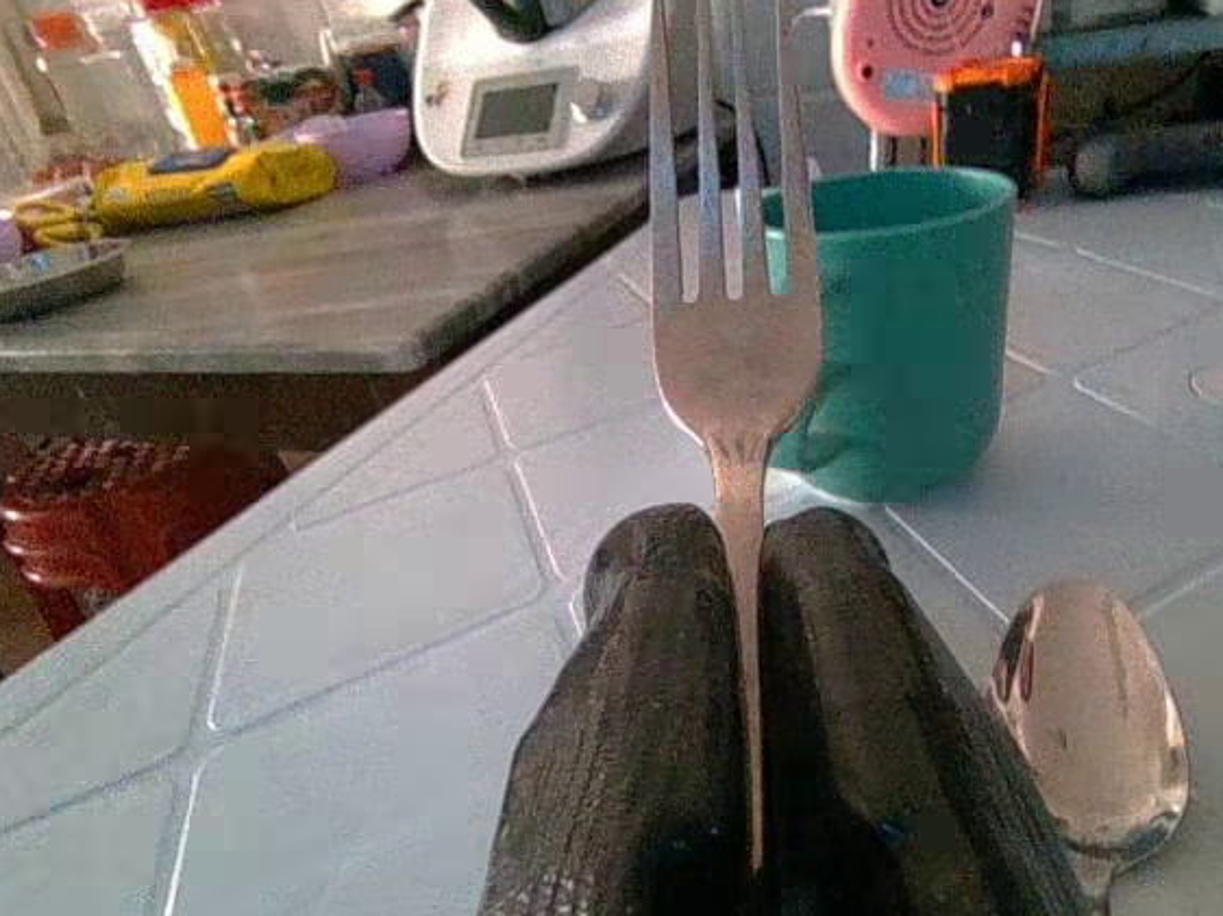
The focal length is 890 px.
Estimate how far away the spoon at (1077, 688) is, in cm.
18.2
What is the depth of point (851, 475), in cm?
26.4
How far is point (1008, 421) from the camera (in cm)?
31.2
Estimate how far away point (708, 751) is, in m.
0.06
